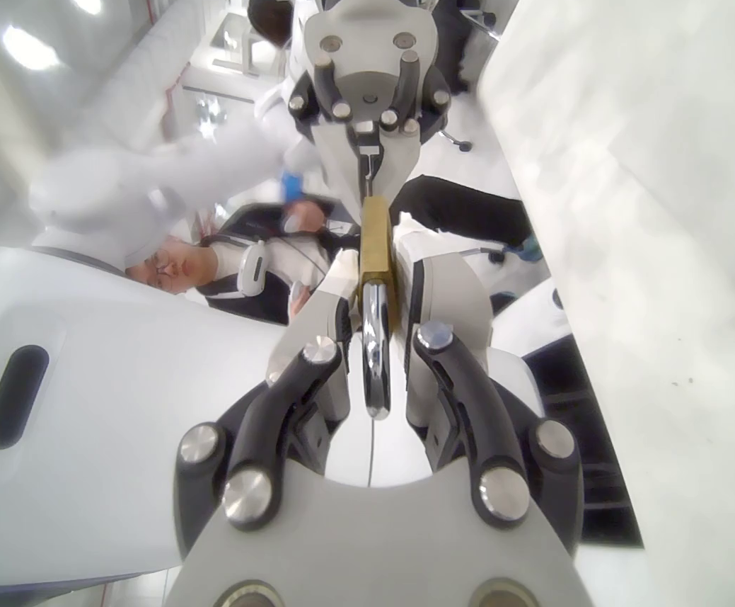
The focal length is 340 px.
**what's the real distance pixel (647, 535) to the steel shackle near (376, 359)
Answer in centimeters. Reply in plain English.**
The straight-line distance between pixel (647, 535) and the steel shackle near (376, 359) is 22.9 cm.

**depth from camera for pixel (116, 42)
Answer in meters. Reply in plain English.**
The depth of pixel (116, 42) is 3.373 m.

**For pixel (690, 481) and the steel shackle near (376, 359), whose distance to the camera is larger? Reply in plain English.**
Measured from the camera, the farther of pixel (690, 481) and the steel shackle near (376, 359) is pixel (690, 481).

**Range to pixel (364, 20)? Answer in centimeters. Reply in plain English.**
Looking through the camera, pixel (364, 20) is about 16.4 cm away.

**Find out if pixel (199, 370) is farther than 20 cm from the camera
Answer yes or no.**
Yes

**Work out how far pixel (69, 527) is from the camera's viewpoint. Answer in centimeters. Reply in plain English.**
Pixel (69, 527) appears at a camera distance of 23.6 cm.

